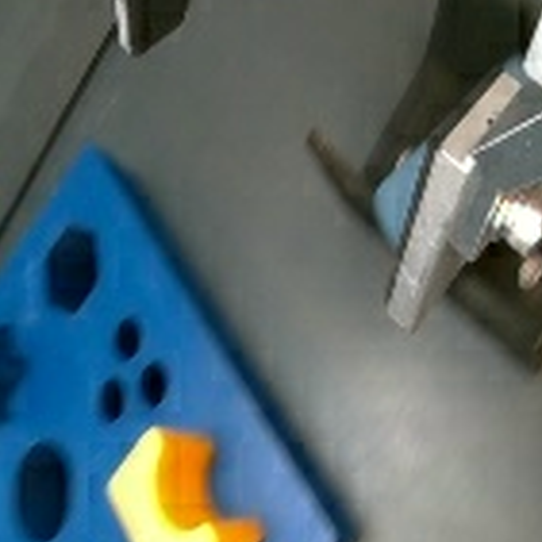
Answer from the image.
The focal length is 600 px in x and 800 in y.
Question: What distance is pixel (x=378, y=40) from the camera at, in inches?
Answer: I'd estimate 14.3 in.

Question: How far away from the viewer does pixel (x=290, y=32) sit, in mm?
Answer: Pixel (x=290, y=32) sits about 387 mm away.

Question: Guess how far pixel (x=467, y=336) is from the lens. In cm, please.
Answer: Maybe 31.5 cm.

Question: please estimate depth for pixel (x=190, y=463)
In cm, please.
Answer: It's 28.1 cm away.

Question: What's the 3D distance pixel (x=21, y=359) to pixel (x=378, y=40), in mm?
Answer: approx 259 mm

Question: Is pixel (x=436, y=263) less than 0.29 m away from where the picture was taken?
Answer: Yes

